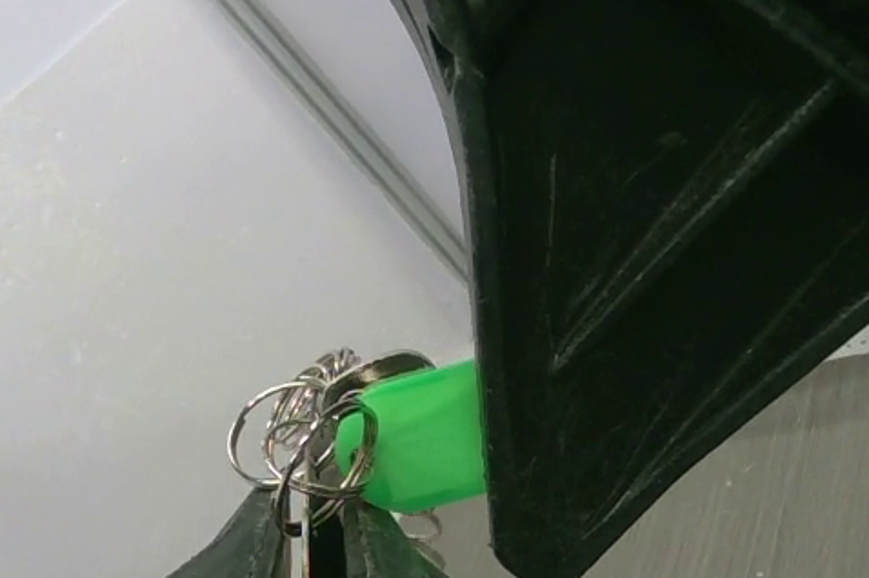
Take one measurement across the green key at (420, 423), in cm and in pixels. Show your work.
Real span ≈ 2.3 cm
Opposite edges: (418, 372), (425, 508)
Apparent span = √((425 − 418)² + (508 − 372)²) = 136 px
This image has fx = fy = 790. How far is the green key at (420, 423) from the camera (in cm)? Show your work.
Depth = focal length × real span / apparent span = 790 × 2.3 / 136 = 13.4 cm
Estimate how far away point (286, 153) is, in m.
0.893
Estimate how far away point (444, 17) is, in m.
0.094
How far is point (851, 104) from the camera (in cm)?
8.9
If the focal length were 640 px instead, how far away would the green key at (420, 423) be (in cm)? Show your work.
Depth = focal length × real span / apparent span = 640 × 2.3 / 136 = 10.8 cm
